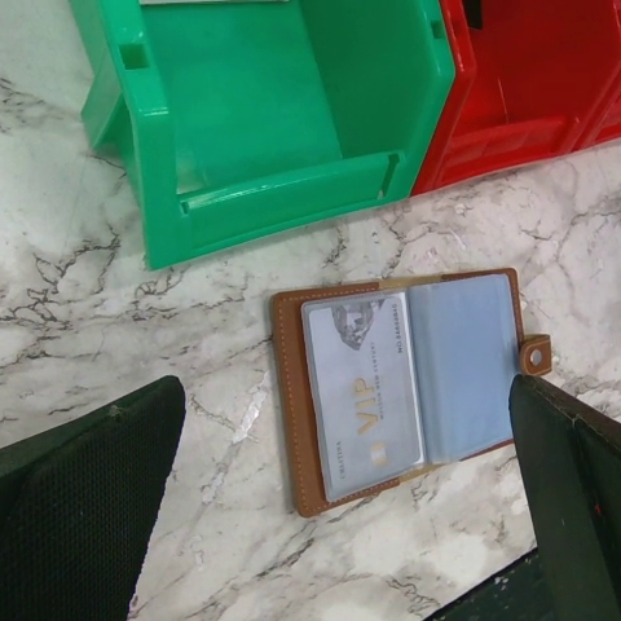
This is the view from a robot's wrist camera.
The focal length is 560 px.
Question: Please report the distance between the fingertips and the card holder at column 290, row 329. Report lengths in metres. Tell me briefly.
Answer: 0.110 m, roughly.

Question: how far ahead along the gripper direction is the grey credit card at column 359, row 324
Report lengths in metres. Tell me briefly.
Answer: Close to 0.091 m.

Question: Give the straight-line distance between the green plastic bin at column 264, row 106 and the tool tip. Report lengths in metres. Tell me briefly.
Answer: approx 0.159 m

